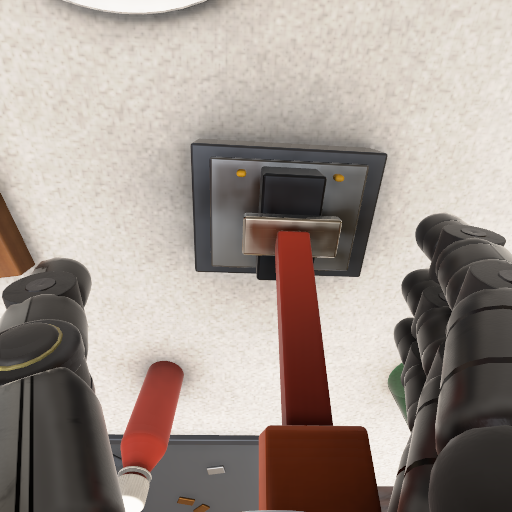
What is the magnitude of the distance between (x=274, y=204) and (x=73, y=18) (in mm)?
163

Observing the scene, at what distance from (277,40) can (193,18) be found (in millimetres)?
52

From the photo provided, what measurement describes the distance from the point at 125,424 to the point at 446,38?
443 millimetres

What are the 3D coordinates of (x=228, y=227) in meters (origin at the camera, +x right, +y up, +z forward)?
(-0.019, 0.019, 0.205)

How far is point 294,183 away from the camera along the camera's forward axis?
169 millimetres

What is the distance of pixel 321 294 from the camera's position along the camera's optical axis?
0.271 metres

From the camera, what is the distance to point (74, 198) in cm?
22.7

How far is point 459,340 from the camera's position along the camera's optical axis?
2.68 inches

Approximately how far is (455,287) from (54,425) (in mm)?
116

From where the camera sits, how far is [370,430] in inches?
13.97

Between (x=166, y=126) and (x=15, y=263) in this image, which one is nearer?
(x=166, y=126)

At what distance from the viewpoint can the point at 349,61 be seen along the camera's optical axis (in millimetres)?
194

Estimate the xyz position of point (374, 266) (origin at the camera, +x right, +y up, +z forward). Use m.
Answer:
(0.101, -0.009, 0.260)

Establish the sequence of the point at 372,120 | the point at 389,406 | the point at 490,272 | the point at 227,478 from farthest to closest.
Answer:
the point at 227,478 > the point at 389,406 > the point at 372,120 > the point at 490,272

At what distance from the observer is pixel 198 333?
0.286 m

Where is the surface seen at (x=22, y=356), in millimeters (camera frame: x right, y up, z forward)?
(-64, -28, 84)

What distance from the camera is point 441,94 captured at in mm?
204

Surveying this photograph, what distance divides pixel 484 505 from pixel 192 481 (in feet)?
1.475

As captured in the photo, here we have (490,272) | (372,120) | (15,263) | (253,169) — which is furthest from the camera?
(15,263)

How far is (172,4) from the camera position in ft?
0.562

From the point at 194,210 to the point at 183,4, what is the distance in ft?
0.380

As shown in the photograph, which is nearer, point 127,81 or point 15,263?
point 127,81

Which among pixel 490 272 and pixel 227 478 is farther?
pixel 227 478
